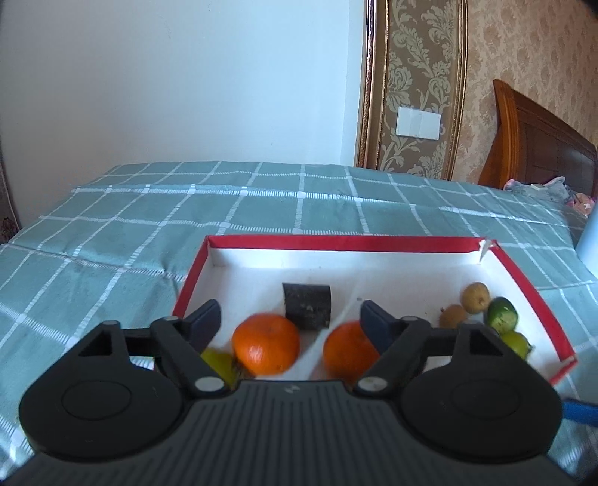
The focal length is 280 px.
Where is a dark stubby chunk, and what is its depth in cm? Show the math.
Position in the image: (307, 305)
Edges: (305, 331), (307, 284)
Size in the image = √((307 − 305)² + (331 − 284)²) = 47 px
True size ≈ 3.4 cm
Distance = focal length × true size ÷ size in the image = 280 × 3.4 ÷ 47 = 20.3 cm
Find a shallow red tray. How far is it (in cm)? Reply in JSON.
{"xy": [336, 243], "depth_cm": 26.4}
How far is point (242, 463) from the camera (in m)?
0.036
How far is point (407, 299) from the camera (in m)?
0.233
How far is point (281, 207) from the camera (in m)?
0.393
